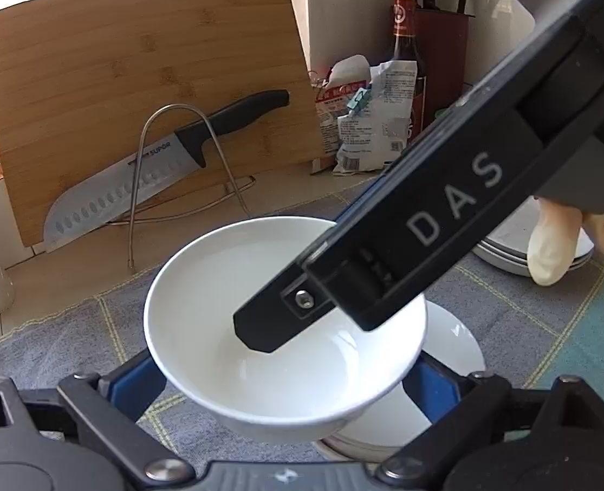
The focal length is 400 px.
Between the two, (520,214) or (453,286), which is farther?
(520,214)

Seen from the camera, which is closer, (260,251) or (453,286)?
(260,251)

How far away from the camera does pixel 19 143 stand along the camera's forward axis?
12.22 inches

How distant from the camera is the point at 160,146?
0.37m

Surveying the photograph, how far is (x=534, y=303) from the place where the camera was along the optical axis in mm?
327

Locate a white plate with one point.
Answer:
[447, 341]

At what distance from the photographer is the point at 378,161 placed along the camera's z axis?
537mm

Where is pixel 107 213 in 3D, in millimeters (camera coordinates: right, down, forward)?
(-191, -32, 364)

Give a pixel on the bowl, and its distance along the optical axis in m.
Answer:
(205,311), 0.167 m

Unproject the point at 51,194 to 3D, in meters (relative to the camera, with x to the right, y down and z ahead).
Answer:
(-0.242, -0.051, 0.335)

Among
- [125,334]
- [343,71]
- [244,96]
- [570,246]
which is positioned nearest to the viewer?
[570,246]

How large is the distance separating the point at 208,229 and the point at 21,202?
0.21m

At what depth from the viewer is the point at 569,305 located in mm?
319

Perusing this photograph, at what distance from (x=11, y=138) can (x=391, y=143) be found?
46.3cm

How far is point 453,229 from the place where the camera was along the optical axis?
0.06 meters

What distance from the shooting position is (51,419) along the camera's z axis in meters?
0.08

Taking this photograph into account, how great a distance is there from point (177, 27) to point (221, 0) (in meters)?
0.06

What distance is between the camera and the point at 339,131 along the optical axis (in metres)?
0.52

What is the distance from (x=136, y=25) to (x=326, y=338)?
0.37 m
